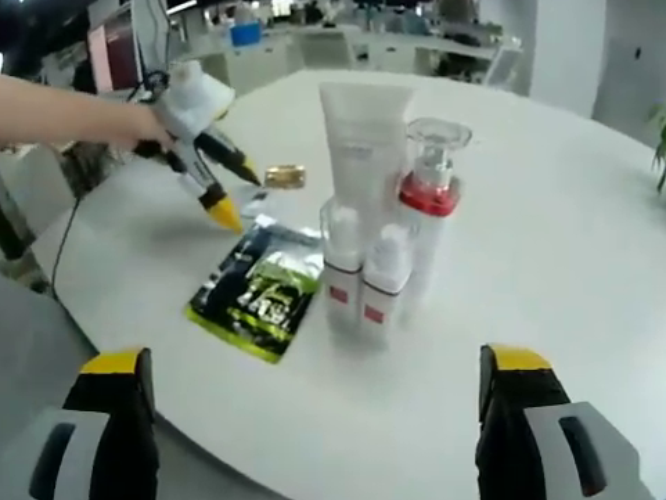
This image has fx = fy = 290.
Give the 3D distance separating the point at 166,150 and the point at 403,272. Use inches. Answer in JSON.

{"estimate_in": 11.3}

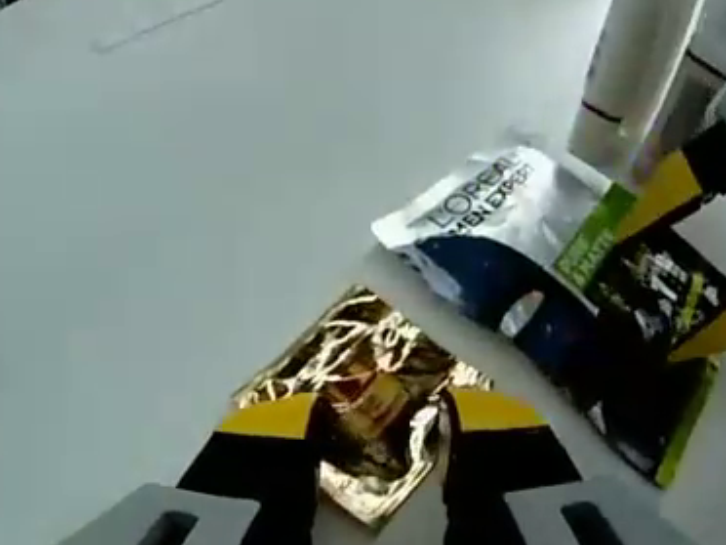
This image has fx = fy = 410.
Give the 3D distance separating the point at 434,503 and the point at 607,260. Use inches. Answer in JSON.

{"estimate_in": 4.8}

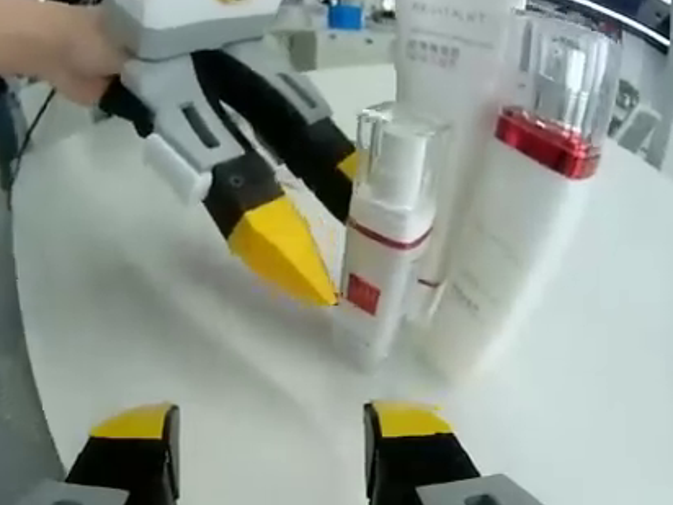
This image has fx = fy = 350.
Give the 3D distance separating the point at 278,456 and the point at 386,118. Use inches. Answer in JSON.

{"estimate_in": 5.5}

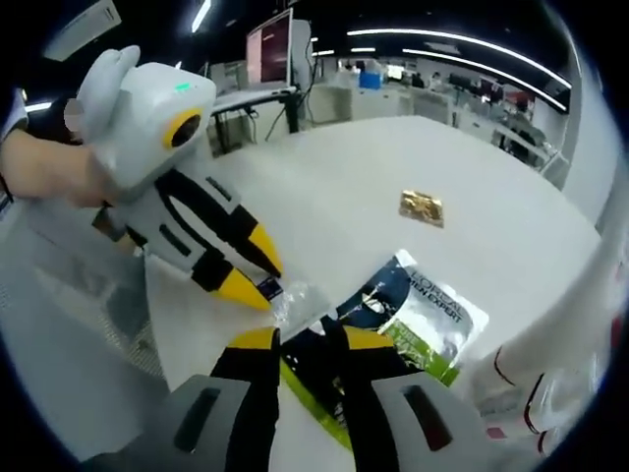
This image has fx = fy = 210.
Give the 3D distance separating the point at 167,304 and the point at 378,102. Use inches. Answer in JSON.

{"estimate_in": 106.8}

